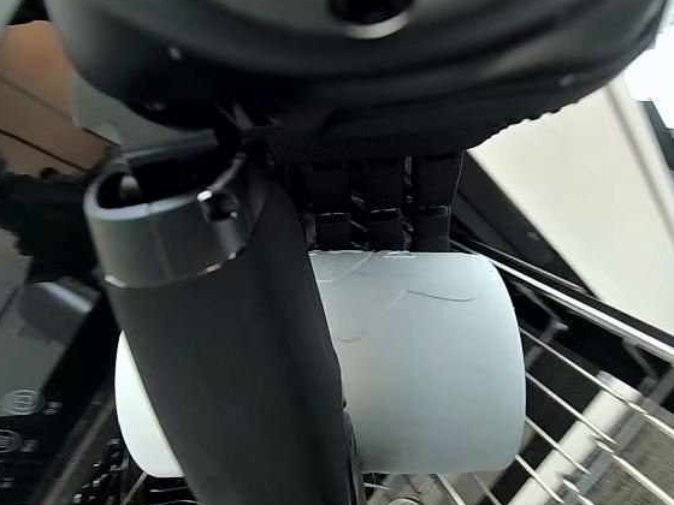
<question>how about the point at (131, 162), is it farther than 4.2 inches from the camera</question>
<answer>no</answer>
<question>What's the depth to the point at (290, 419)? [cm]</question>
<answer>7.3</answer>
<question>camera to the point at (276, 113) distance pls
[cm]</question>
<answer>6.1</answer>
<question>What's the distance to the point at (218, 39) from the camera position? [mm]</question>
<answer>49</answer>
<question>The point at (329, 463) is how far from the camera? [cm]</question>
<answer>8.2</answer>
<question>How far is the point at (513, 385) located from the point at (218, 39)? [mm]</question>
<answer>106</answer>
